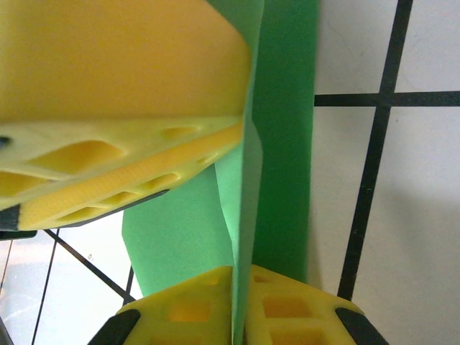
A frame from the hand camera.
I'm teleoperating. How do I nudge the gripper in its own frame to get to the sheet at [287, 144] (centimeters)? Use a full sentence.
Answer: My fingers reach the sheet at [287, 144] once I move 1.8 cm right, 3.9 cm up and 2.3 cm forward.
